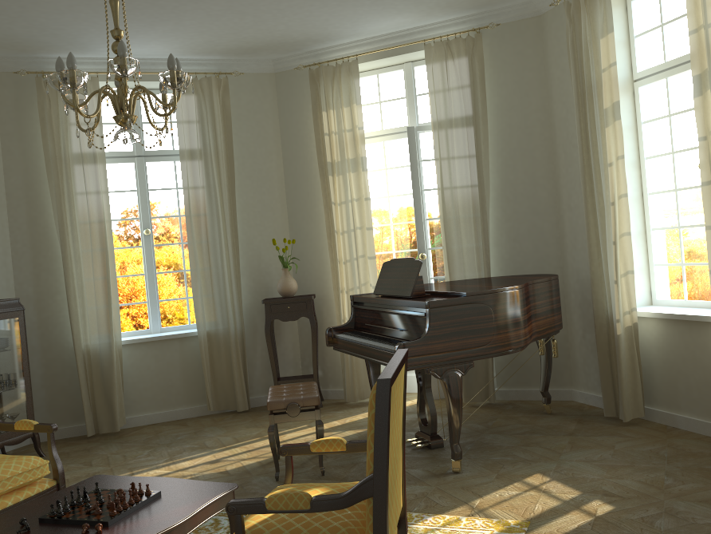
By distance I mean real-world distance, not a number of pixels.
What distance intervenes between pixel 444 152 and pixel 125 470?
3.86 m

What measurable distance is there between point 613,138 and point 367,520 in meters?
3.92

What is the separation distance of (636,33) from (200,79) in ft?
13.4

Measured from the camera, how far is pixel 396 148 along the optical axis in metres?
7.33

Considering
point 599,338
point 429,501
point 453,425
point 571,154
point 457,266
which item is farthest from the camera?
point 457,266

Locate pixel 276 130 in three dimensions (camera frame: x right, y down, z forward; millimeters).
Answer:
(-845, -1452, 7518)

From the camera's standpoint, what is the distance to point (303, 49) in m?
7.12

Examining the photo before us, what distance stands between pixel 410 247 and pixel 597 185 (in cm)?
224

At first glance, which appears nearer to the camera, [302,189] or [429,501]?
[429,501]

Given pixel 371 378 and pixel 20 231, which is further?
pixel 20 231

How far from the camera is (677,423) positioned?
5245mm

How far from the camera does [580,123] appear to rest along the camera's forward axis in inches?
223

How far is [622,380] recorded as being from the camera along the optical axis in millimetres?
5369

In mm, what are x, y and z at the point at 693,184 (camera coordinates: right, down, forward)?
(2549, -620, 5314)

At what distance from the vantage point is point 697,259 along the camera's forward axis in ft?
17.5

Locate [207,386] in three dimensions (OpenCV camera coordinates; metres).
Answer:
(-1.47, 1.19, 7.03)

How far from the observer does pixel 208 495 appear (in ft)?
10.4

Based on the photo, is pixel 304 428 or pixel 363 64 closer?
pixel 304 428

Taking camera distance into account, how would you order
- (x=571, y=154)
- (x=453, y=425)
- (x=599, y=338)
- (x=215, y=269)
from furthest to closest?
(x=215, y=269) → (x=571, y=154) → (x=599, y=338) → (x=453, y=425)

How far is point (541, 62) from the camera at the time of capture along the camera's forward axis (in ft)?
20.9

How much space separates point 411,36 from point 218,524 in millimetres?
4767

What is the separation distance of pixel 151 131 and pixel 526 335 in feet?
14.9

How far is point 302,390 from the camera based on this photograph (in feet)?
16.6
